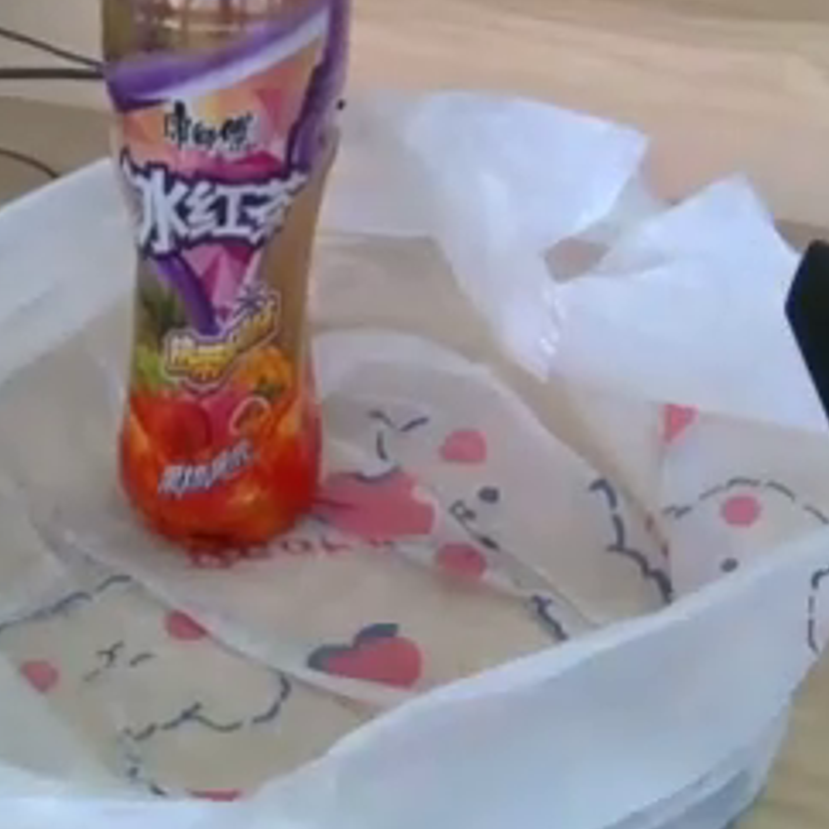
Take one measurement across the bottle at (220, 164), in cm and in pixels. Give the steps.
Physical size ≈ 5.5 cm
Opposite edges: (118, 164), (330, 164)
Size in pixels = 330 - 118 = 212 px
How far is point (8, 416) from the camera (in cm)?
38.3
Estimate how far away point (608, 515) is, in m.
0.370
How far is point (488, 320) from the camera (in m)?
0.344
